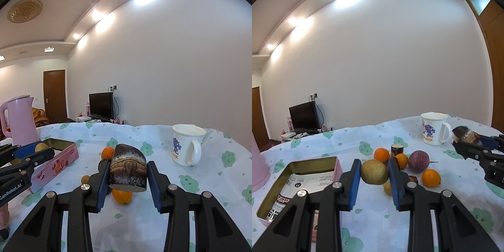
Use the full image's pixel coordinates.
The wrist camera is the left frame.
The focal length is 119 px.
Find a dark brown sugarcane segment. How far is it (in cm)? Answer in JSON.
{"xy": [128, 168], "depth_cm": 9.9}
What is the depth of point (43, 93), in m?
3.32
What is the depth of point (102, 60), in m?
1.98
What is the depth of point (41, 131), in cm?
49.1
